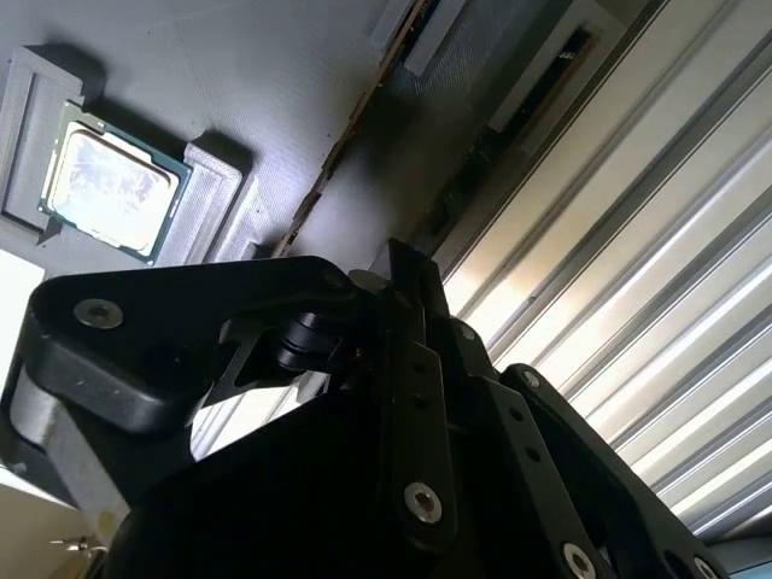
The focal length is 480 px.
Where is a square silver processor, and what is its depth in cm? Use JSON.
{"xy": [111, 193], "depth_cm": 13.9}
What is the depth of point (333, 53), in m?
0.131
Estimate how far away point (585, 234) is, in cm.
16.8
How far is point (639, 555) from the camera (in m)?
0.074
